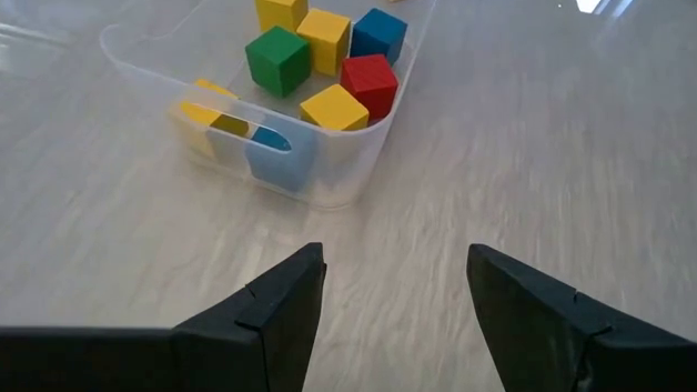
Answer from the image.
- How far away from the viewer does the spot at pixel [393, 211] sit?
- about 21.8cm
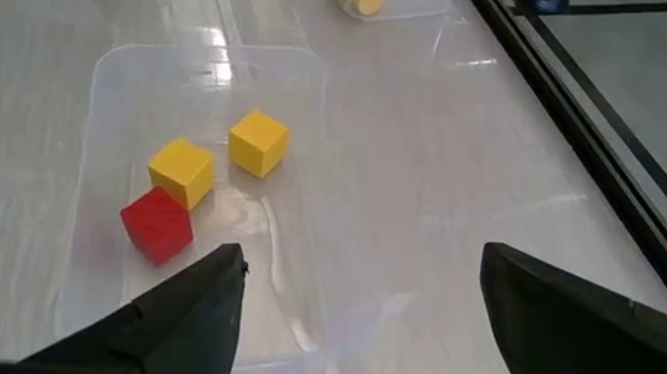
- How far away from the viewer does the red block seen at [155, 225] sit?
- about 26.7cm
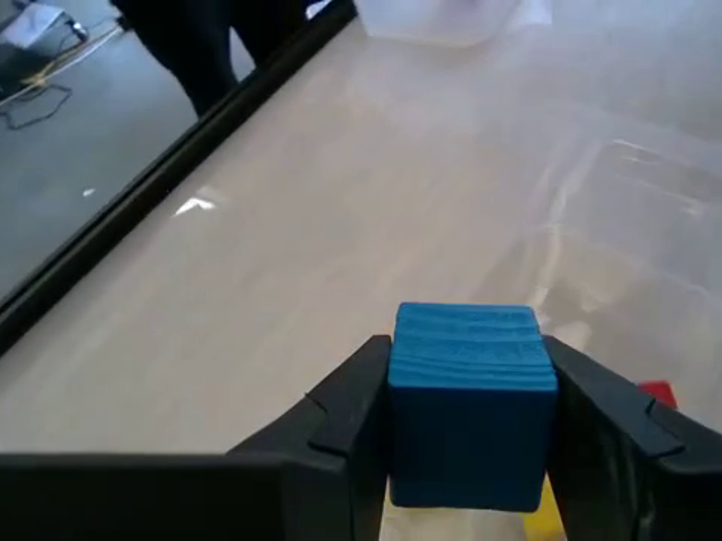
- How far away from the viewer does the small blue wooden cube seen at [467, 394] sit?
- about 8.0cm
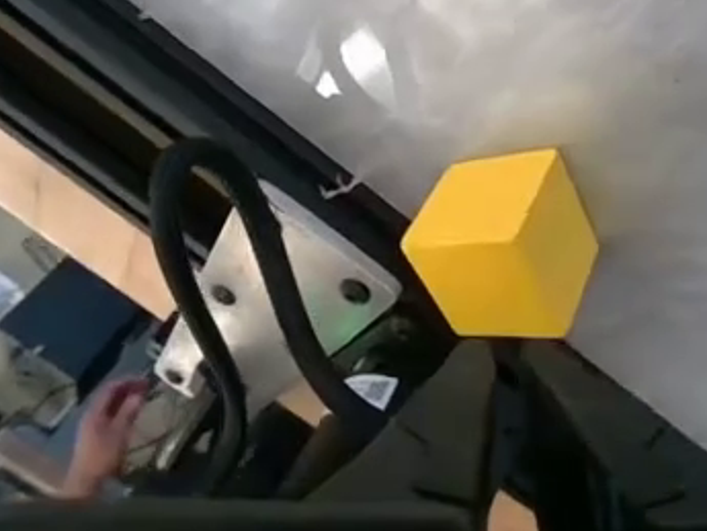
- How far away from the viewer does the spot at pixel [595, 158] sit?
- about 14.2cm
